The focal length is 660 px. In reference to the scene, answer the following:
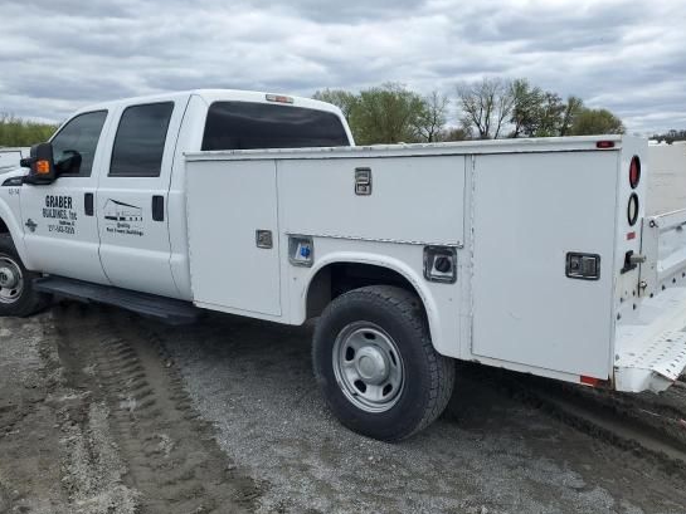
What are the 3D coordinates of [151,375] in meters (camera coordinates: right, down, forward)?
(-1.49, 0.93, 5.18)

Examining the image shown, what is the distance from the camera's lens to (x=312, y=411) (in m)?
4.40

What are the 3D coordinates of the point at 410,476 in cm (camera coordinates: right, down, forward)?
(37, 119, 353)

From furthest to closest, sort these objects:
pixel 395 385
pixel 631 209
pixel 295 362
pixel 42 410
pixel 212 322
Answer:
pixel 212 322 > pixel 295 362 > pixel 42 410 > pixel 395 385 > pixel 631 209

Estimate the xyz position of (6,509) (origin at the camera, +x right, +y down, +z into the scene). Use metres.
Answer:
(-1.67, 1.25, 3.31)

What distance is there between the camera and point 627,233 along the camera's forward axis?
3.06 m

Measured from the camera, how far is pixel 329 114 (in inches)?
243

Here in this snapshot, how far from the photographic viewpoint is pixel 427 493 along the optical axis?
132 inches

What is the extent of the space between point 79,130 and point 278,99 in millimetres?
1843

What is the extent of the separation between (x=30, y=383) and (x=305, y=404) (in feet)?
7.08

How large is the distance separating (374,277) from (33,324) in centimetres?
420

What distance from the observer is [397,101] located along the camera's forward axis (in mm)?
46609

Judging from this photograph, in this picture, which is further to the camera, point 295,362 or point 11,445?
point 295,362

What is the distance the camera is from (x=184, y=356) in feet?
18.5

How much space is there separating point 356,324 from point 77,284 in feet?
11.1

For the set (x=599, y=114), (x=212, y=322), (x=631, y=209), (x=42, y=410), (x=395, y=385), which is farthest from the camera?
(x=599, y=114)

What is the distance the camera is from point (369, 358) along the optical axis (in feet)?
12.6

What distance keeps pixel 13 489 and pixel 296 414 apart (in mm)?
1673

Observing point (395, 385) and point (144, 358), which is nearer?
point (395, 385)

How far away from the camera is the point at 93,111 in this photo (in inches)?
230

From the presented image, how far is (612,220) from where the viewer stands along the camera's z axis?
286cm

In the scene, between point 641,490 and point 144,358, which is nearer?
point 641,490

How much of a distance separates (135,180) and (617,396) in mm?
3899
